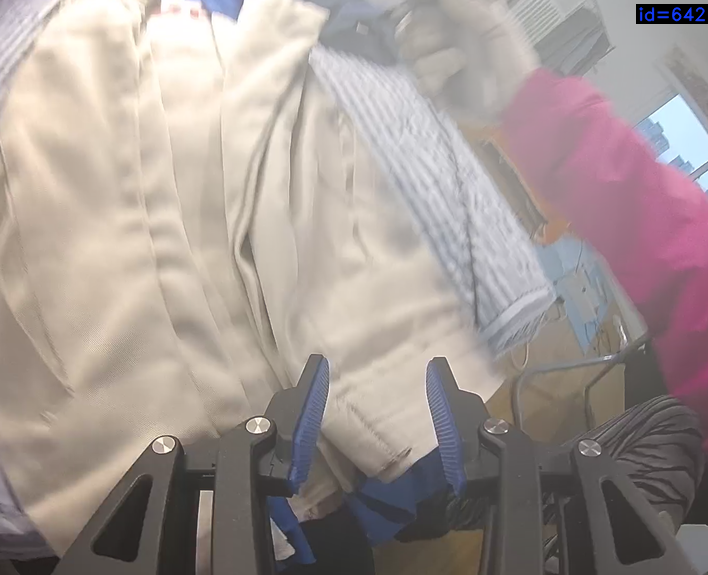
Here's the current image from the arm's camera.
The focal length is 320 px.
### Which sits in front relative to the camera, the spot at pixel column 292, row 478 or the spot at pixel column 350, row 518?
Looks like the spot at pixel column 292, row 478.

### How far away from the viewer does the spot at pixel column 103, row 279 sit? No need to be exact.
About 119mm.

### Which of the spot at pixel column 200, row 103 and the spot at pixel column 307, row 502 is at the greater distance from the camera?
That's the spot at pixel column 200, row 103.

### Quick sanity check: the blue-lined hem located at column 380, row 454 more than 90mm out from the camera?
Yes.

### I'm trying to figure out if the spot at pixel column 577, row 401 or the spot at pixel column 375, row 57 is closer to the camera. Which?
Pretty sure it's the spot at pixel column 375, row 57.

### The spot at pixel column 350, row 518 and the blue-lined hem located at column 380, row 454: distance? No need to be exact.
approx 59mm

